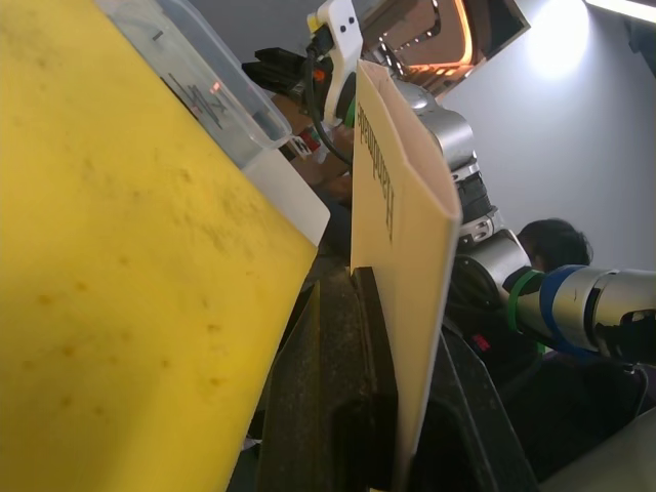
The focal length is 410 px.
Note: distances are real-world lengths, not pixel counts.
the spot at pixel (642,357) → the spot at pixel (624,304) length: 35 millimetres.
depth order the spot at pixel (157,81) vs the spot at pixel (642,357) - farther: The spot at pixel (157,81).
the spot at pixel (624,304) camera range: 274 millimetres.
depth diff the spot at pixel (236,132) - the spot at pixel (214,356): 185 millimetres.
